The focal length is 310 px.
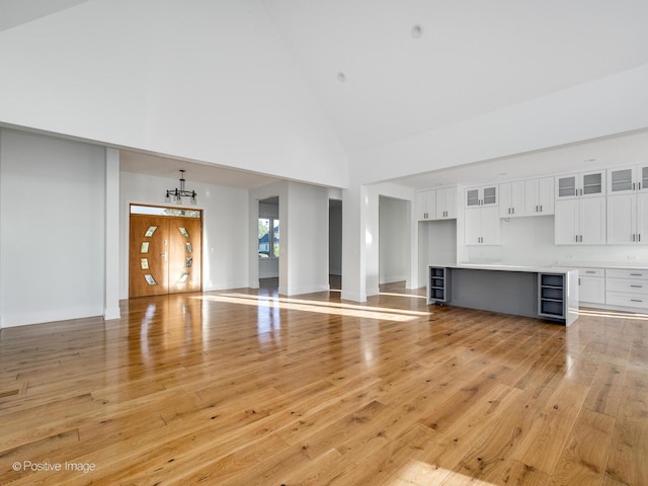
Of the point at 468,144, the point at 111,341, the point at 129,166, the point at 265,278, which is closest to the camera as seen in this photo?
the point at 111,341

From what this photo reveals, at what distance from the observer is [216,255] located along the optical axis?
8266mm

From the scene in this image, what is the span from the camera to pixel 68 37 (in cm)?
343

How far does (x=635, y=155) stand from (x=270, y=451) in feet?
22.7

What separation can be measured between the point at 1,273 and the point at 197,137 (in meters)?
3.41

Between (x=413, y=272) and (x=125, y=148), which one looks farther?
(x=413, y=272)

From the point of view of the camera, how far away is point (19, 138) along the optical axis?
4.54 meters

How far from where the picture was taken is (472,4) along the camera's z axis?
11.4 ft

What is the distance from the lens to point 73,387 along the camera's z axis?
259 centimetres

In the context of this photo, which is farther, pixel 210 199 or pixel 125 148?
pixel 210 199

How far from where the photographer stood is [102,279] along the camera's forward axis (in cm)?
514

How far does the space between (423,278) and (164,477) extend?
8.10 metres

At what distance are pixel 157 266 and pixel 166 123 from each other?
438cm

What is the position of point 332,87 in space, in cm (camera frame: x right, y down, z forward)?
(15, -277, 547)

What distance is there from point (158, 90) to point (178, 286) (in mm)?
5043

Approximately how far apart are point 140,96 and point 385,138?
4.02 meters

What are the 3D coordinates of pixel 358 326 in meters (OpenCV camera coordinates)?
(0.51, 1.22, 4.49)

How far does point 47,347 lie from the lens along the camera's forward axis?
11.7 ft

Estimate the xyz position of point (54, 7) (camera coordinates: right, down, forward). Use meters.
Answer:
(-2.60, -2.27, 2.96)

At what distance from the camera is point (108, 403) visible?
2309mm

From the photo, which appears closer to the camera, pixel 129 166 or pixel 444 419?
pixel 444 419

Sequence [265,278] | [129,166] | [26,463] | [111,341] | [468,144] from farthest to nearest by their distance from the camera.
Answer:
[265,278] → [129,166] → [468,144] → [111,341] → [26,463]

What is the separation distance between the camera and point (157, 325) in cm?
456
